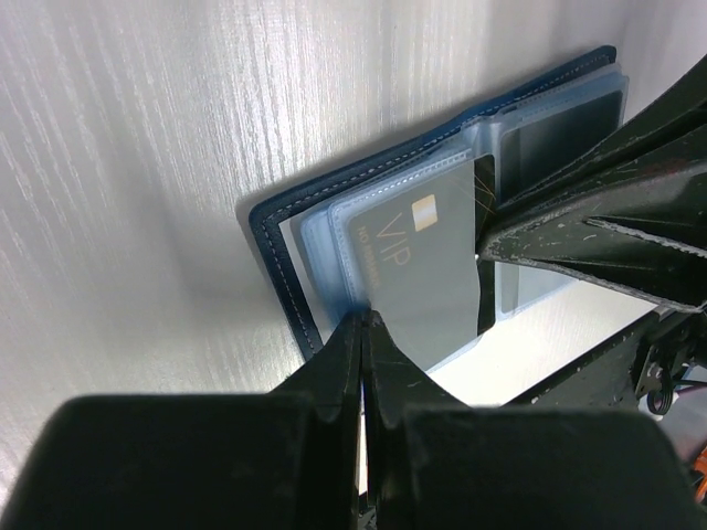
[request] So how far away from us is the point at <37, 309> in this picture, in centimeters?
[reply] 10.0 cm
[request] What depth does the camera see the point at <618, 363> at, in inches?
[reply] 12.9 in
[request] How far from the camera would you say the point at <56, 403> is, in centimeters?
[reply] 11.2 cm
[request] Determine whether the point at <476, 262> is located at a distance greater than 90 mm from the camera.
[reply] Yes
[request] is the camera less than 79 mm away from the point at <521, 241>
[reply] No
